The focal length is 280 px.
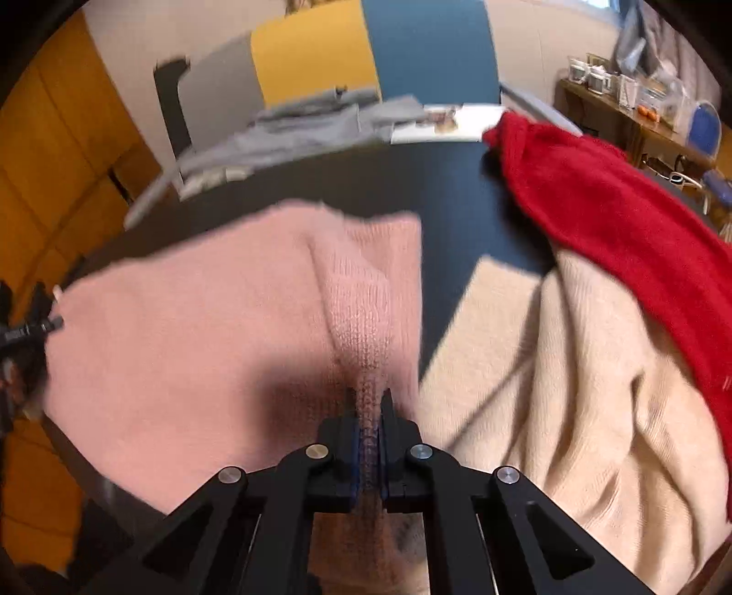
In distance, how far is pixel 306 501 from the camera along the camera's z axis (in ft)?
0.191

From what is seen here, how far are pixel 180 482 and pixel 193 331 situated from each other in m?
0.110

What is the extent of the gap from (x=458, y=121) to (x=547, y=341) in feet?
2.058

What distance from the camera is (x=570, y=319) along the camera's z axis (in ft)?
0.439

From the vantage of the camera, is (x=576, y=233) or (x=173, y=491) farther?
(x=576, y=233)

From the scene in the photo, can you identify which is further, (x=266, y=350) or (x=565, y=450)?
(x=266, y=350)

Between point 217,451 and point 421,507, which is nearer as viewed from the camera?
point 421,507

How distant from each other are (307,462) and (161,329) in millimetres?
196

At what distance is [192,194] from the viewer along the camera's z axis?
0.427 meters

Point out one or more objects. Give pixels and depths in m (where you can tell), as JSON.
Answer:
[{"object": "cream knitted garment", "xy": [571, 389], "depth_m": 0.110}, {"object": "red garment", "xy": [617, 219]}, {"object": "white sheet", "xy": [444, 121], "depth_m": 0.524}]

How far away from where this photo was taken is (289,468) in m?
0.066

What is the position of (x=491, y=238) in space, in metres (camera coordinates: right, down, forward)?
(0.108, -0.070, 0.218)

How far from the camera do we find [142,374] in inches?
6.65

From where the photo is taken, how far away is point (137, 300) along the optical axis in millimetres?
215

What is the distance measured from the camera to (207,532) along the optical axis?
4.1 cm

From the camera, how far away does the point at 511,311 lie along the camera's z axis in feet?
0.551

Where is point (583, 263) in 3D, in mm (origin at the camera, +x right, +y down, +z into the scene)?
(150, -39, 149)

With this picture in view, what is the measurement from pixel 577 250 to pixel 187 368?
0.291m
